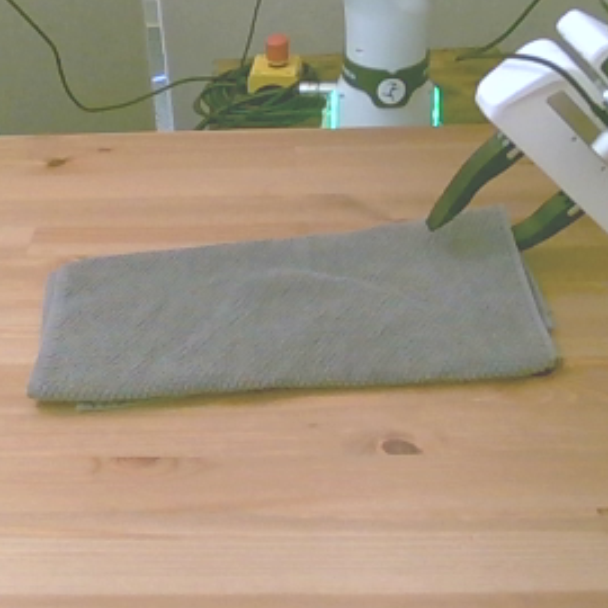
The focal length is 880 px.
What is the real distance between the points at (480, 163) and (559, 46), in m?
0.108
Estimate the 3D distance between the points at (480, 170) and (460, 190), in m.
0.023
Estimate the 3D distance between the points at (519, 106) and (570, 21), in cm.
7.6
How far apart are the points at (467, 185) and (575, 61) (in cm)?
12.9
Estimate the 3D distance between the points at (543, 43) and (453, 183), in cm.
13.2
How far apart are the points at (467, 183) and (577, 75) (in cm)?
12.0
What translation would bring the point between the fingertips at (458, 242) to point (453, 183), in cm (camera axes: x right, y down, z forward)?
-1.2, -5.0, -3.4
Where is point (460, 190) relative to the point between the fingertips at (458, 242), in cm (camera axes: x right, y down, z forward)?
-0.9, -4.4, -4.5
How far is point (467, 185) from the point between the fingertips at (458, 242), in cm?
6.8
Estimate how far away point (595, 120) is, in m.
0.686
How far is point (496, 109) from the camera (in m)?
0.665
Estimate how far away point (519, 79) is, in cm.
65.5
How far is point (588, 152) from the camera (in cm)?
70.0
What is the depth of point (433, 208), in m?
0.734
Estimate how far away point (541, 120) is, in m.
0.676
